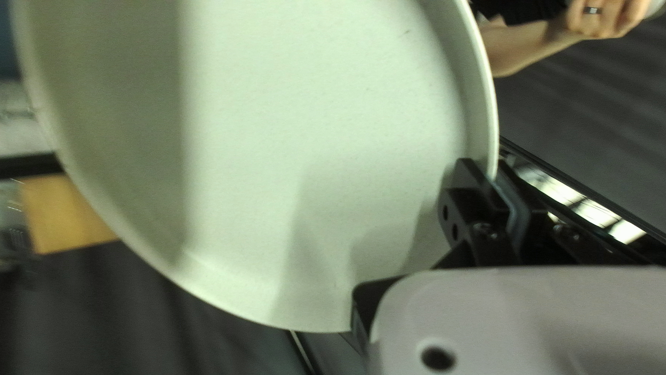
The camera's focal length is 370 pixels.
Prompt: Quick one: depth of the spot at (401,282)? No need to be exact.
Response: Roughly 80mm.

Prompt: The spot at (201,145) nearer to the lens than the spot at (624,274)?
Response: No

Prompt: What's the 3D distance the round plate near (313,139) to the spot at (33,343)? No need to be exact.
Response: About 609mm apart.

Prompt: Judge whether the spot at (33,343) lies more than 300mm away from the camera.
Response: Yes

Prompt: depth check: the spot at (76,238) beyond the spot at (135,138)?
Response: Yes

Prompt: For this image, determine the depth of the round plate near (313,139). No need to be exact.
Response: About 186mm from the camera.

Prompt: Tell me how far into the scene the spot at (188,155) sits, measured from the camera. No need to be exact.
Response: Approximately 196mm.

